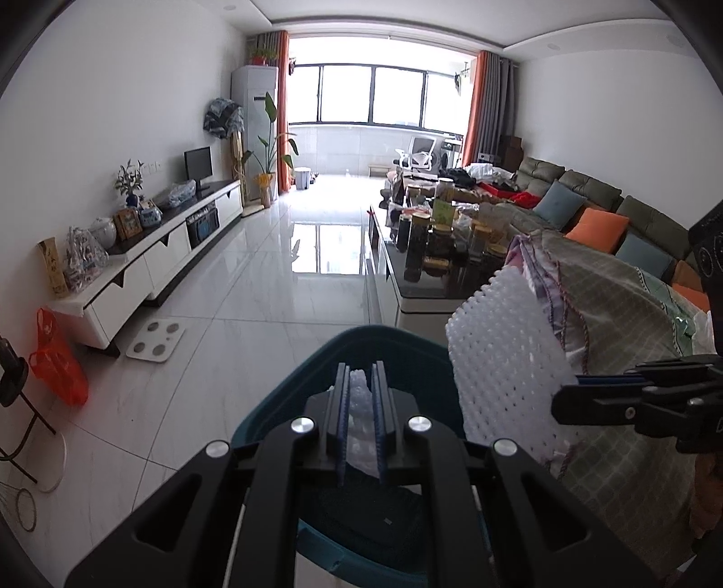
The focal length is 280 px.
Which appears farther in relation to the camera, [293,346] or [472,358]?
[293,346]

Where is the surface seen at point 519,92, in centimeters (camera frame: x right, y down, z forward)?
(211.6, -280.5, 249.2)

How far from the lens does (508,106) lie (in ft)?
8.76

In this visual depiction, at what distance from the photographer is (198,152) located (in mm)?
1827

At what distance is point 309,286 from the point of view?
5.171 feet

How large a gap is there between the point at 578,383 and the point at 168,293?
180.0cm

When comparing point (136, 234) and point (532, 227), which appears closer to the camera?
point (136, 234)

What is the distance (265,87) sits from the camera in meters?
2.26

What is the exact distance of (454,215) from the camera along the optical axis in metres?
1.18

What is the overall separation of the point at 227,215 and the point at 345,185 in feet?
7.29

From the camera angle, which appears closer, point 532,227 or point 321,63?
point 532,227

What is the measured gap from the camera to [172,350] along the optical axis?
1.03 m

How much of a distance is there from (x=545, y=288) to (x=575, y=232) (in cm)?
192.7

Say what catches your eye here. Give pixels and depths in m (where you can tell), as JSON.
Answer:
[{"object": "open teal trash bin", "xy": [344, 344], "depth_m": 0.250}, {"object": "scale", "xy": [156, 339], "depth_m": 1.068}, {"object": "white TV cabinet", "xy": [149, 253], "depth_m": 1.165}, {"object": "orange bag", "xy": [59, 362]}, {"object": "sofa", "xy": [588, 204], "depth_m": 1.519}]

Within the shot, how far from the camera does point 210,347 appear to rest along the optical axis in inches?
42.96

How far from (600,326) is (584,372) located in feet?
0.20

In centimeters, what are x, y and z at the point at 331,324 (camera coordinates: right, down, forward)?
(-14.6, 11.1, 131.3)

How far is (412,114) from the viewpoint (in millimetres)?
3962
